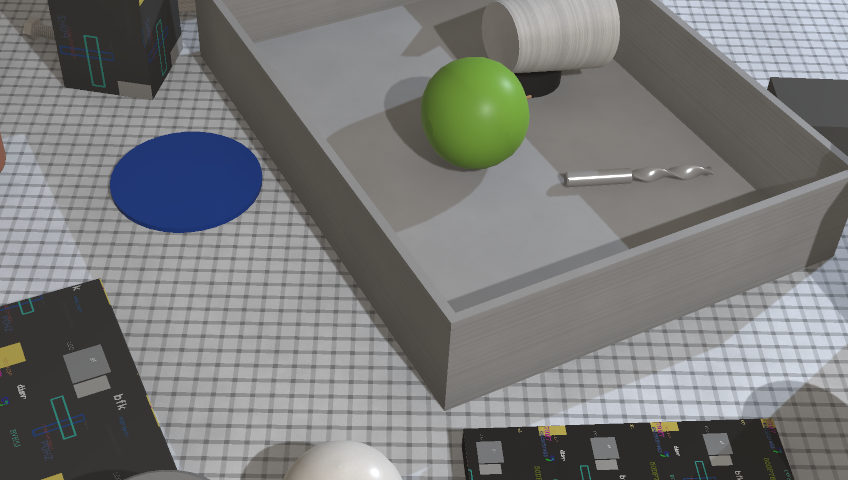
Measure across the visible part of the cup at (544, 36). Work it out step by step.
Physical size ≈ 10.1 cm
Edge pixels: (482, 36), (619, 36)
Size in pixels = 619 - 482 = 137 px
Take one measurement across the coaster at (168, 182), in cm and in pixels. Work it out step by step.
Physical size ≈ 10.4 cm
Edge pixels: (110, 182), (261, 182)
Size in pixels = 261 - 110 = 151 px
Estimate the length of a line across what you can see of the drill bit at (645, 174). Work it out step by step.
Physical size ≈ 10.8 cm
Edge pixels: (564, 179), (712, 170)
Size in pixels = √((712 - 564)² + (179 - 170)²) = 148 px
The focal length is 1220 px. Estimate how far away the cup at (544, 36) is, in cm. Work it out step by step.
Distance from the camera = focal length × physical size / size in pixels = 1220 × 10.1 / 137 = 89.9 cm
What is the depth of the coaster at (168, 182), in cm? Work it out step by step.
Distance from the camera = focal length × physical size / size in pixels = 1220 × 10.4 / 151 = 84.0 cm
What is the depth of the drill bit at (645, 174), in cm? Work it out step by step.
Distance from the camera = focal length × physical size / size in pixels = 1220 × 10.8 / 148 = 89.0 cm
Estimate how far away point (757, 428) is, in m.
0.694
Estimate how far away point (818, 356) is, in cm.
75.9
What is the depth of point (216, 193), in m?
0.842
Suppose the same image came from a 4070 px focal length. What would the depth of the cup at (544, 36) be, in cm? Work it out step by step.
Distance from the camera = focal length × physical size / size in pixels = 4070 × 10.1 / 137 = 300.1 cm
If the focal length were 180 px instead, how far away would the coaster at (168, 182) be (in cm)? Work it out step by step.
Distance from the camera = focal length × physical size / size in pixels = 180 × 10.4 / 151 = 12.4 cm
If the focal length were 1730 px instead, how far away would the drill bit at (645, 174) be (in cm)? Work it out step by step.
Distance from the camera = focal length × physical size / size in pixels = 1730 × 10.8 / 148 = 126.2 cm
